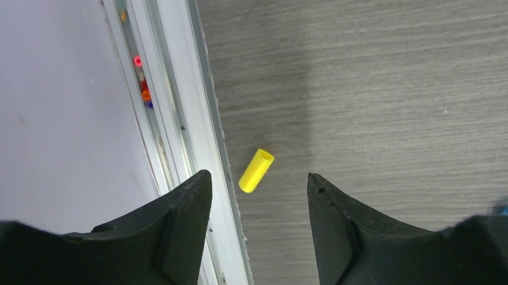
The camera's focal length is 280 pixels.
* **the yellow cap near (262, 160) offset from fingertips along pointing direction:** 3.2 cm
